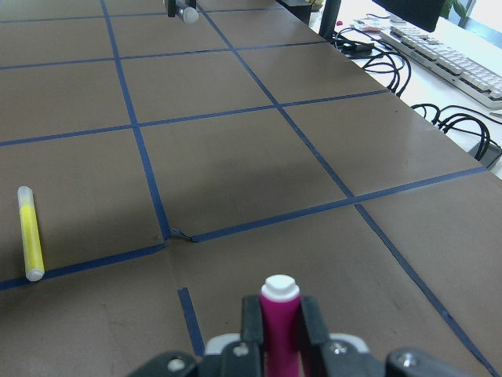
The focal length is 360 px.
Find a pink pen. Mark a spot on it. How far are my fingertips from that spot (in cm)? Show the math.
Where the fingertips would meet: at (280, 322), depth ~ 16.0 cm
Pink pen: at (279, 298), depth ~ 13.6 cm
Forward = object depth - fingertip depth = 13.6 - 16.0 = -2.4 cm
Right of the fingertips ~ -0.2 cm
Down from the fingertips ~ -1.8 cm
Distance = sqrt(forward**2 + right**2 + down**2) = sqrt((-2.4)**2 + (-0.2)**2 + (-1.8)**2) = 3.0 cm
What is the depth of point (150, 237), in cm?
40.2
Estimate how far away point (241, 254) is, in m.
0.395
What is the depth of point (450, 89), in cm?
89.1
